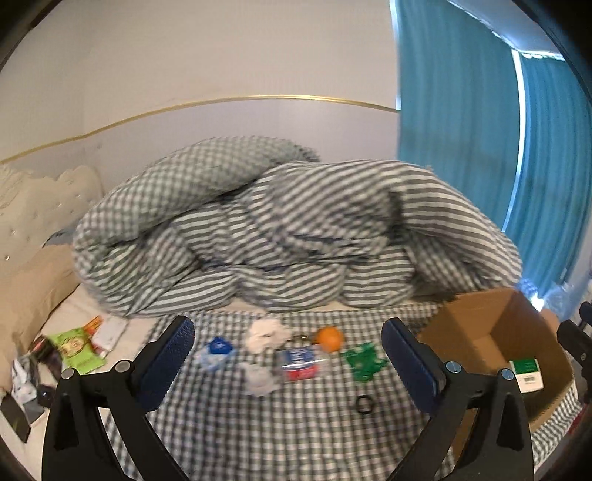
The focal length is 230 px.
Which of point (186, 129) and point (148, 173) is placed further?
point (186, 129)

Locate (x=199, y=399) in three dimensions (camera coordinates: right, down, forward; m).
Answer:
(-0.154, 0.254, 0.319)

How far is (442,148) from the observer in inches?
47.52

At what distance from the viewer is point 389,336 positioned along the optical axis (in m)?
0.101

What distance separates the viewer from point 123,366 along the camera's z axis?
0.063 meters

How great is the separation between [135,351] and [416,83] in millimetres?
1840

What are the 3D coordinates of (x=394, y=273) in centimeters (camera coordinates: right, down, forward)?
(25.2, 4.6, 49.3)

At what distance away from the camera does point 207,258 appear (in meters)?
0.529

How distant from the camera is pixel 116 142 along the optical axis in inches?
40.40

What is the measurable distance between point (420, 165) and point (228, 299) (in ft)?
4.797

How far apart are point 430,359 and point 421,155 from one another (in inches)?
63.06

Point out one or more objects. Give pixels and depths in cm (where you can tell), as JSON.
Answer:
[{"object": "orange", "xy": [329, 339], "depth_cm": 41.5}, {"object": "cardboard box", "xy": [492, 326]}, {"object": "black ring", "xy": [364, 400]}]

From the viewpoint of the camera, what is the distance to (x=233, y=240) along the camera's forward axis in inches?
19.46

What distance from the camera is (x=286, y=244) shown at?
46.9 centimetres

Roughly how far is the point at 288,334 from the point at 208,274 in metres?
0.227

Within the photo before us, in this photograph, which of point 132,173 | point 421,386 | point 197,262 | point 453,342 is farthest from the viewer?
point 132,173

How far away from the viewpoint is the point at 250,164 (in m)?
0.474

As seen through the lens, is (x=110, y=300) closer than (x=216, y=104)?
Yes
